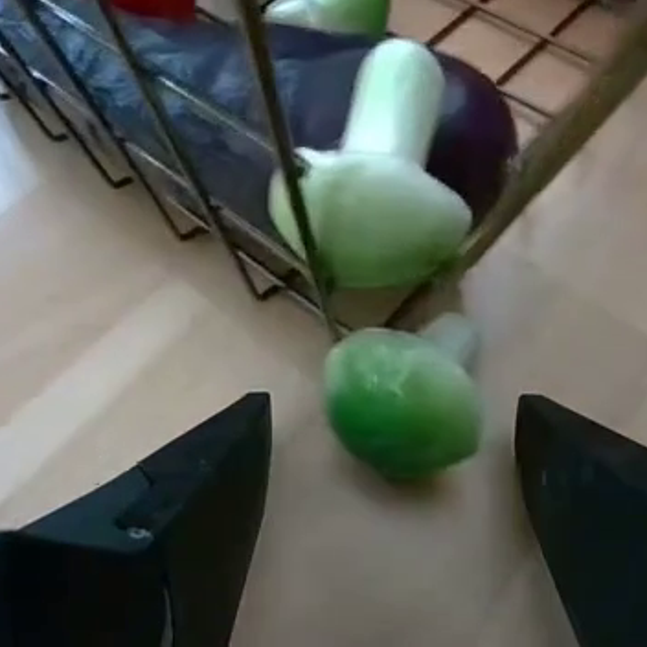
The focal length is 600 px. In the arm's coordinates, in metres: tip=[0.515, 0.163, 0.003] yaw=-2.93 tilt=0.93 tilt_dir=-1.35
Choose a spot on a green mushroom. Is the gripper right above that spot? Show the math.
Green mushroom: at (397, 397)
Where the gripper would land: (394, 425)
Gap right in the picture ≈ -0.001 m
Gap up in the picture ≈ -0.003 m
Picture right, in the arm's axes = (cos(yaw), sin(yaw)) = (cos(-2.93), sin(-2.93)) = (-0.978, -0.210)
Picture up, in the arm's axes = (-sin(yaw), cos(yaw)) = (0.210, -0.978)
Move = gap right * picture right + gap up * picture up = -0.001 * (-0.978, -0.210) + (-0.003) * (0.210, -0.978) = (0.000, 0.003) m
Target = tip + move = (0.515, 0.163) + (0.000, 0.003) = (0.515, 0.166) m
Length of the move = sqrt(0.000^2 + 0.003^2) = 0.003 m
Lined up (within 0.02 m)? 0.003 < 0.02, so yes
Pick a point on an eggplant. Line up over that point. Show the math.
Eggplant: at (484, 122)
Where the gripper would land: (394, 425)
Gap right in the picture ≈ 0.014 m
Gap up in the picture ≈ 0.035 m
Picture right, in the arm's axes = (cos(yaw), sin(yaw)) = (cos(-2.93), sin(-2.93)) = (-0.978, -0.210)
Picture up, in the arm's axes = (-sin(yaw), cos(yaw)) = (0.210, -0.978)
Move = gap right * picture right + gap up * picture up = 0.014 * (-0.978, -0.210) + 0.035 * (0.210, -0.978) = (-0.006, -0.037) m
Target = tip + move = (0.515, 0.163) + (-0.006, -0.037) = (0.509, 0.126) m
Length of the move = sqrt((-0.006)^2 + (-0.037)^2) = 0.037 m
Already lined up (within 0.02 m)? 0.037 >= 0.02, so no
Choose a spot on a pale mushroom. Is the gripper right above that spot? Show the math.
Pale mushroom: at (372, 197)
Where the gripper would land: (394, 425)
Gap right in the picture ≈ -0.006 m
Gap up in the picture ≈ 0.017 m
Picture right, in the arm's axes = (cos(yaw), sin(yaw)) = (cos(-2.93), sin(-2.93)) = (-0.978, -0.210)
Picture up, in the arm's axes = (-sin(yaw), cos(yaw)) = (0.210, -0.978)
Move = gap right * picture right + gap up * picture up = -0.006 * (-0.978, -0.210) + 0.017 * (0.210, -0.978) = (0.009, -0.015) m
Target = tip + move = (0.515, 0.163) + (0.009, -0.015) = (0.524, 0.148) m
Length of the move = sqrt(0.009^2 + (-0.015)^2) = 0.017 m
Lined up (within 0.02 m)? 0.017 < 0.02, so yes
